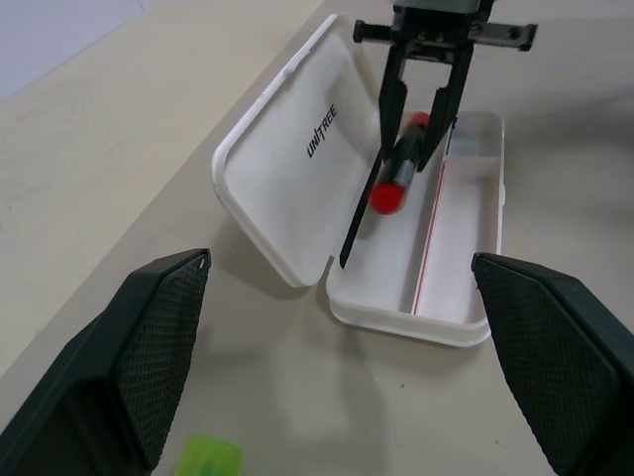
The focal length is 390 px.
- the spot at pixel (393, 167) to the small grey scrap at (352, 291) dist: small grey scrap not found
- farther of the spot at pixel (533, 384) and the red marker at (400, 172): the red marker at (400, 172)
